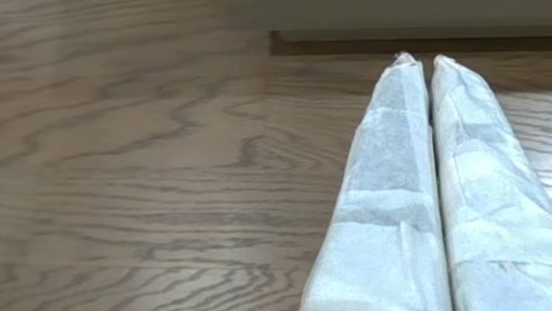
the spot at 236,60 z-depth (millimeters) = 972
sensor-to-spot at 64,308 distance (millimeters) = 938
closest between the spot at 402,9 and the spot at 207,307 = spot at 402,9
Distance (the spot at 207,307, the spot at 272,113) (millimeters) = 262
